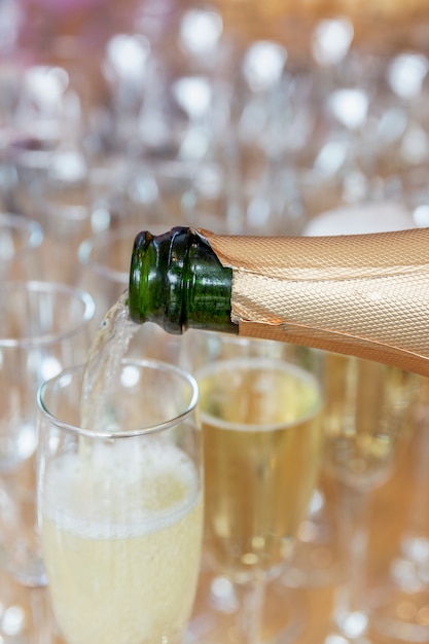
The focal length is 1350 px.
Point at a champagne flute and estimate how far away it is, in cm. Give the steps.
Pixel: (360, 468)
Endpoints: (346, 643), (368, 361)
Size in the image = sqrt((368 - 346)^2 + (643 - 361)^2) = 283 px
Physical size ≈ 12.1 cm
Distance = focal length * physical size / size in the image = 1350 * 12.1 / 283 = 57.7 cm
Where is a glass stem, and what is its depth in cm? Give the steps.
Pixel: (353, 559)
Endpoints: (351, 637), (355, 489)
Size in the image = sqrt((355 - 351)^2 + (637 - 489)^2) = 148 px
Physical size ≈ 6.7 cm
Distance = focal length * physical size / size in the image = 1350 * 6.7 / 148 = 61.1 cm
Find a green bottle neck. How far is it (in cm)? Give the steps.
Pixel: (179, 283)
Endpoints: (134, 243), (236, 332)
Size in the image = sqrt((236 - 134)^2 + (332 - 243)^2) = 135 px
Physical size ≈ 4.4 cm
Distance = focal length * physical size / size in the image = 1350 * 4.4 / 135 = 44.0 cm
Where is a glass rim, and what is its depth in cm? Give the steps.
Pixel: (126, 432)
Endpoints: (39, 409), (198, 395)
Size in the image = sqrt((198 - 39)^2 + (409 - 395)^2) = 160 px
Physical size ≈ 5.5 cm
Distance = focal length * physical size / size in the image = 1350 * 5.5 / 160 = 46.4 cm
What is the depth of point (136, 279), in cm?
44.3
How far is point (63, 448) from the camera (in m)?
0.465
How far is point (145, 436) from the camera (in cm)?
45.2
